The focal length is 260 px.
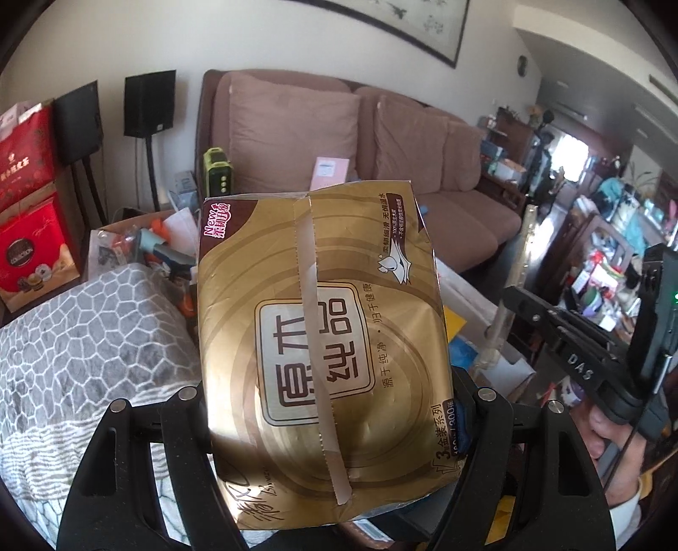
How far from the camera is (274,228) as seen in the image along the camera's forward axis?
0.09m

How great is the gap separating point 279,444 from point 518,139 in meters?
3.07

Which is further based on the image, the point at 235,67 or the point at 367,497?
the point at 235,67

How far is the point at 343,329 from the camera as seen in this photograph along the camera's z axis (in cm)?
7.9

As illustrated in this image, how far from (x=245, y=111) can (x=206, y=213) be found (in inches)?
32.73

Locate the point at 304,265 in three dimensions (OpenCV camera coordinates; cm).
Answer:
(-1.0, -0.2, 8.4)

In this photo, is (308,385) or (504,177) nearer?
(308,385)

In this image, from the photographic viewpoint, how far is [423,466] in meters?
0.06

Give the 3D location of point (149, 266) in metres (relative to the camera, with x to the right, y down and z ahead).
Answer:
(-0.493, -0.017, 0.562)

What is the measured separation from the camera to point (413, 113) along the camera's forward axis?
1.13 meters

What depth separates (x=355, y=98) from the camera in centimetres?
94.3

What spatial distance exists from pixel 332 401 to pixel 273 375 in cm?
1.9

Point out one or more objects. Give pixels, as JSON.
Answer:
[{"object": "grey patterned cushion", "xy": [93, 339]}]

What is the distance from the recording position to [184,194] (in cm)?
74.3

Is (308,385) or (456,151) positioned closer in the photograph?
(308,385)

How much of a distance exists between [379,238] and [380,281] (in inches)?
0.62

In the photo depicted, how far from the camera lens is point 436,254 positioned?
35.83 inches

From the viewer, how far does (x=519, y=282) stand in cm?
18.1
